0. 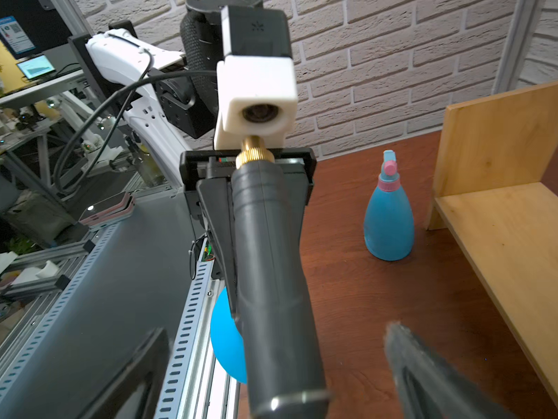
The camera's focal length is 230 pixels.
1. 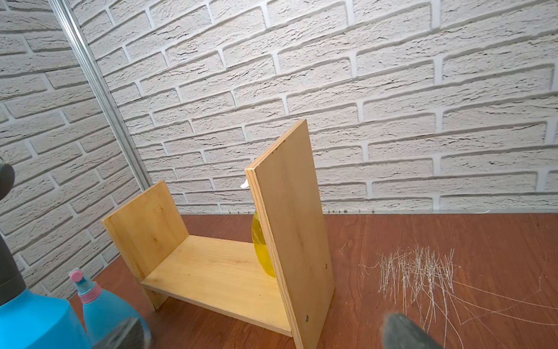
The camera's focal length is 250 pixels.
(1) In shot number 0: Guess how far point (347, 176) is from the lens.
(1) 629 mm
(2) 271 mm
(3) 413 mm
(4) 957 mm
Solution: (1) 629 mm
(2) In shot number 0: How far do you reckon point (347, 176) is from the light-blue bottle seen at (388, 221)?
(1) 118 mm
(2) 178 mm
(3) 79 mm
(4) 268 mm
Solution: (4) 268 mm
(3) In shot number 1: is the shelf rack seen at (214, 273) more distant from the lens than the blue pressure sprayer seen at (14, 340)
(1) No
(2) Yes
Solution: (2) Yes
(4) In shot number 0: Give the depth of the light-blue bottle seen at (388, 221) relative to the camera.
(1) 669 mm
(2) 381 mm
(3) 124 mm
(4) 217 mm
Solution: (2) 381 mm
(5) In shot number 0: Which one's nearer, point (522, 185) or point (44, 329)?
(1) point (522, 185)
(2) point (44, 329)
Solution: (1) point (522, 185)
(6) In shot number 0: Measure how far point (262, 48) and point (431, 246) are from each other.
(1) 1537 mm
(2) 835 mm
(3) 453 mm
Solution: (3) 453 mm
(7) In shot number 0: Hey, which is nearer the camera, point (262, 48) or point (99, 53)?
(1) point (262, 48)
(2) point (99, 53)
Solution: (1) point (262, 48)
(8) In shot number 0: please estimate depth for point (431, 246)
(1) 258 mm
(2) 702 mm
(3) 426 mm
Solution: (3) 426 mm
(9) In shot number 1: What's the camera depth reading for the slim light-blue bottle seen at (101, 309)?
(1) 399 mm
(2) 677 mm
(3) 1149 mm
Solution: (1) 399 mm
